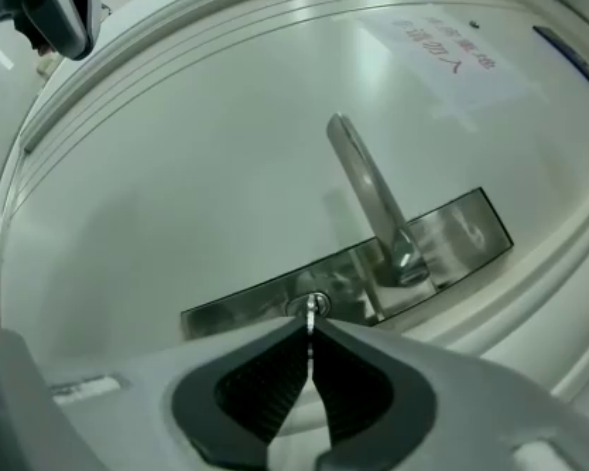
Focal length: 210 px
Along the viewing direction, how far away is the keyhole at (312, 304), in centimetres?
17.4

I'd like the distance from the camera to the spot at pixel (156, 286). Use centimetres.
21.9

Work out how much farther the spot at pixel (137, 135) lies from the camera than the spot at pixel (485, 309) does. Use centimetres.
16.9

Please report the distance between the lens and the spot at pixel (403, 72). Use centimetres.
21.6

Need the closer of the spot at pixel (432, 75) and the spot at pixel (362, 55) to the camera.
spot at pixel (432, 75)

